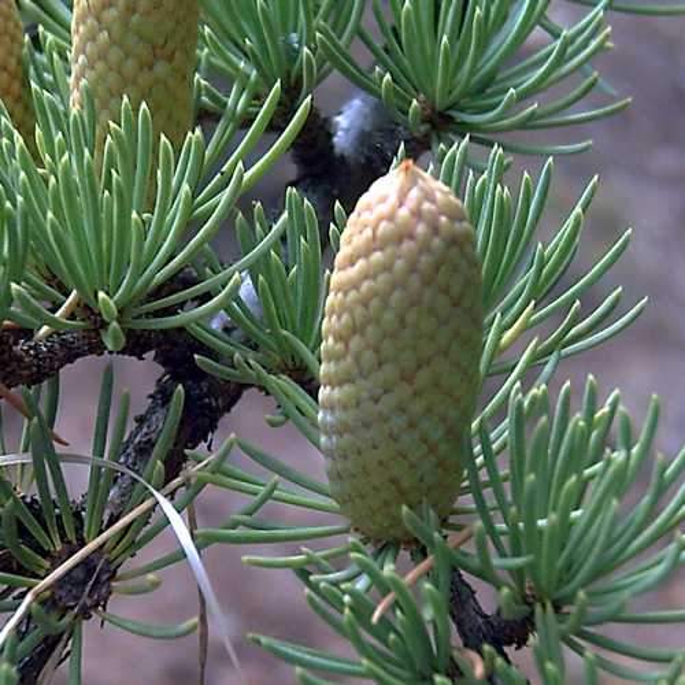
need width of the yellow-green cone at <399, 354>
Measure in metres.

0.015 m

Could you tell me how long the yellow-green cone at <399, 354> is in the real world?
(A) 0.035 m
(B) 0.024 m

A

